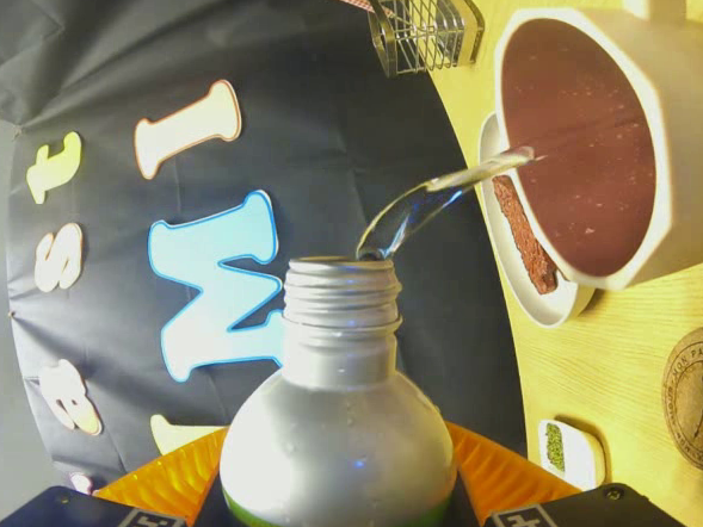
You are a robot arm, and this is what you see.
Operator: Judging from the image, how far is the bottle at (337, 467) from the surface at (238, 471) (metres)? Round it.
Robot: 0.03
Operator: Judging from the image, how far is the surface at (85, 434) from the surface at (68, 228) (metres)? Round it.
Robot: 0.62
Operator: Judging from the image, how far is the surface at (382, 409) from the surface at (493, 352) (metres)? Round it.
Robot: 0.53
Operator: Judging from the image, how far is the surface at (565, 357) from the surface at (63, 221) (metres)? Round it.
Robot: 1.10
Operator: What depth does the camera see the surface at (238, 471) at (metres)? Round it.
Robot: 0.08
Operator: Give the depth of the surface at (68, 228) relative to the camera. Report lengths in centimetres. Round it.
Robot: 81
